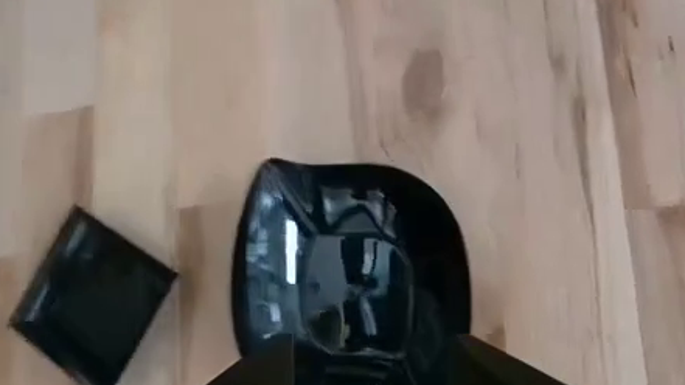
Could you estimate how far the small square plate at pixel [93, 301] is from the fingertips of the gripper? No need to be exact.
roughly 151 mm

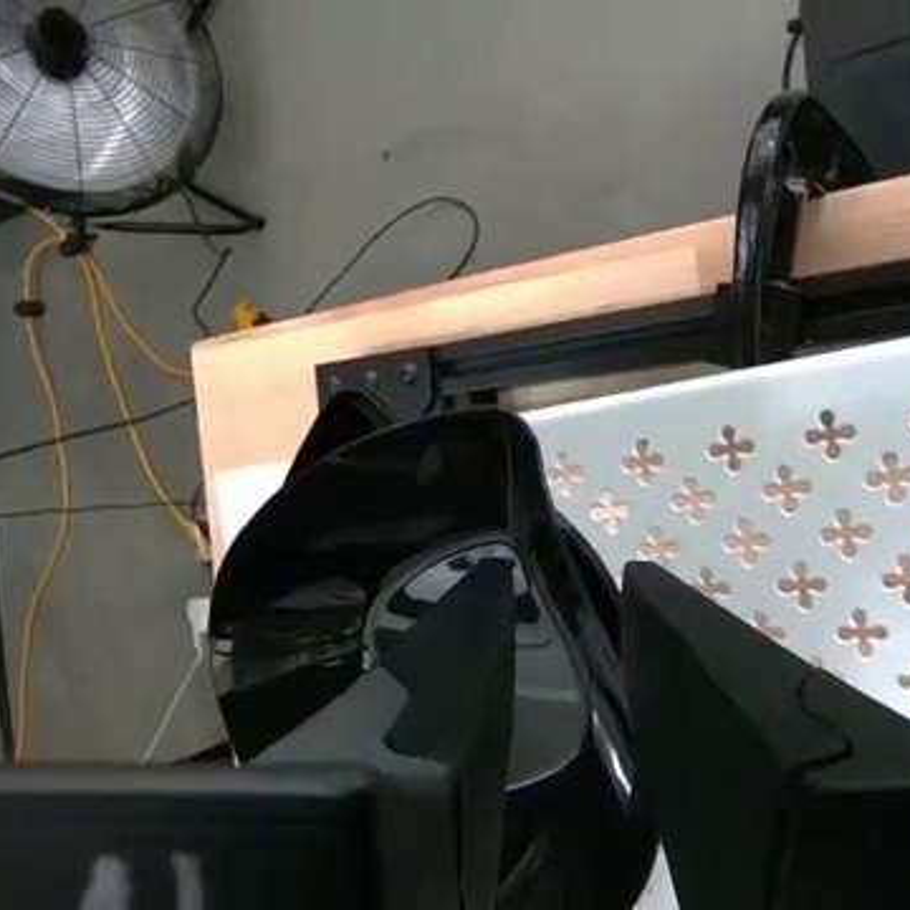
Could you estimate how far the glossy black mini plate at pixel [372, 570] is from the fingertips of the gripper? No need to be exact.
roughly 42 mm

